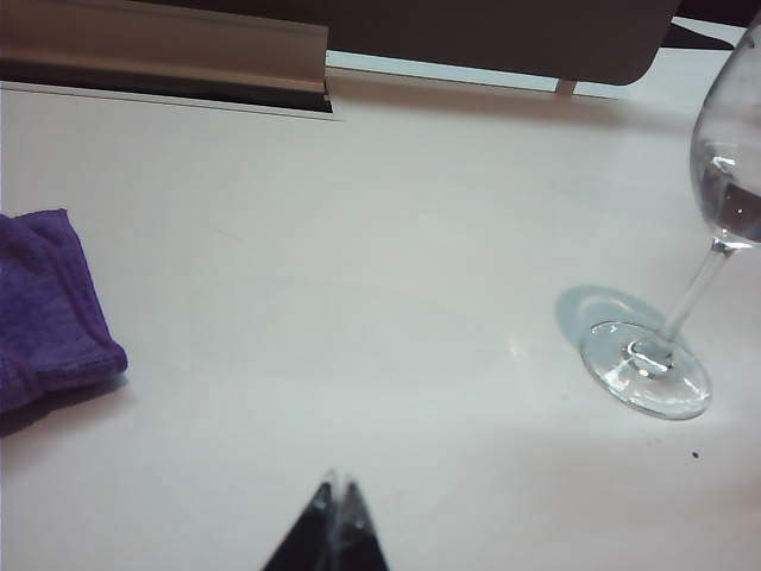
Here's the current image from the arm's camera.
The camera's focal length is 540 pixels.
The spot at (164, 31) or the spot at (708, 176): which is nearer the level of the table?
spot at (164, 31)
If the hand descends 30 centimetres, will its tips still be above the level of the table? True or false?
false
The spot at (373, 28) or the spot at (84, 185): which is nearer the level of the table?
spot at (84, 185)
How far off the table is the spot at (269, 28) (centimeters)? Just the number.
4.7
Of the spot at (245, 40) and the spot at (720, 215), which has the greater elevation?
spot at (720, 215)
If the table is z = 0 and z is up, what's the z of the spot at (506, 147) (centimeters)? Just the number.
0.0
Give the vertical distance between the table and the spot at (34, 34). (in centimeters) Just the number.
1.8
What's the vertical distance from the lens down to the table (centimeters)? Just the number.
20.8
